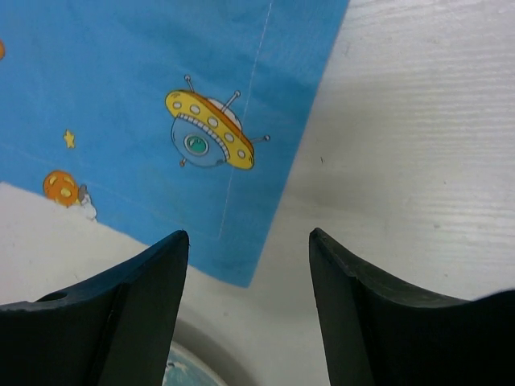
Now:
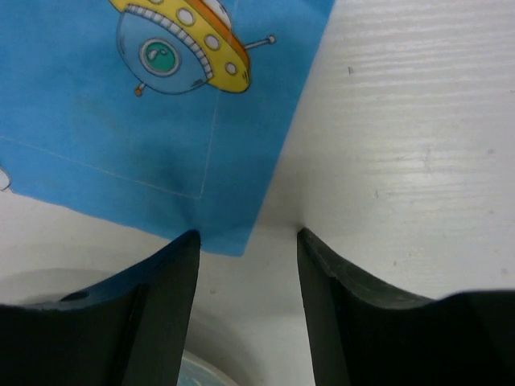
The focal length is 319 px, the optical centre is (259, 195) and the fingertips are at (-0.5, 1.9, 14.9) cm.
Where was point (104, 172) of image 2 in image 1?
[156, 214]
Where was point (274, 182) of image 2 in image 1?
[271, 235]
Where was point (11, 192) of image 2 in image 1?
[96, 221]
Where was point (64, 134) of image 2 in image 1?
[134, 187]
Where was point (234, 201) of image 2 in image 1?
[242, 244]
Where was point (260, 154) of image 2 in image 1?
[260, 213]
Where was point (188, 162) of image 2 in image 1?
[212, 213]
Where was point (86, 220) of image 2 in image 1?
[140, 245]
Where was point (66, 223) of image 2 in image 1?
[127, 246]
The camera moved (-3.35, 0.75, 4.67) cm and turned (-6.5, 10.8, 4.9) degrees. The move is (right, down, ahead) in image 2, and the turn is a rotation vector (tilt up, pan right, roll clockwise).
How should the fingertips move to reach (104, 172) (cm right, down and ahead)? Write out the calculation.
In image 1: (156, 214)
Lens distortion: small
Corrected for the turn = (156, 214) rotated by (6.5, -10.8, -4.9) degrees = (85, 190)
Parallax in x = 85 - 104 = -19 px
Pixels from centre = 85 - 259 = -174 px
Depth = (focal length · move right - pixels from centre · move ahead) / parallax = (319 · (-3.35) - (-174) · 4.67) / (-19) = (-1068.65 - (-812.58)) / (-19) = -256.07 / (-19) = 13.5 cm
Right of the camera = (x - centre x) · depth / focal length = (104 - 259) · 13.5 / 319 = -6.6 cm
Down from the camera = (y - centre y) · depth / focal length = (172 - 195) · 13.5 / 319 = -1.0 cm
From the fingertips = (right, down, depth) - fingertips = (-6.6, -1.0, 13.5) - (-0.5, 1.9, 14.9) = (-6.1, -2.9, -1.4) cm
Between the fingers? no
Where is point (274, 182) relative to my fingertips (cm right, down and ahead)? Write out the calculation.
In image 1: (271, 235)
Lens distortion: small
Corrected for the turn = (271, 235) rotated by (6.5, -10.8, -4.9) degrees = (212, 200)
Parallax in x = 212 - 274 = -62 px
Pixels from centre = 212 - 259 = -47 px
Depth = (focal length · move right - pixels from centre · move ahead) / parallax = (319 · (-3.35) - (-47) · 4.67) / (-62) = (-1068.65 - (-219.49)) / (-62) = -849.16 / (-62) = 13.7 cm
Right of the camera = (x - centre x) · depth / focal length = (274 - 259) · 13.7 / 319 = 0.6 cm
Down from the camera = (y - centre y) · depth / focal length = (182 - 195) · 13.7 / 319 = -0.6 cm
From the fingertips = (right, down, depth) - fingertips = (0.6, -0.6, 13.7) - (-0.5, 1.9, 14.9) = (1.1, -2.5, -1.2) cm
Between the fingers? no
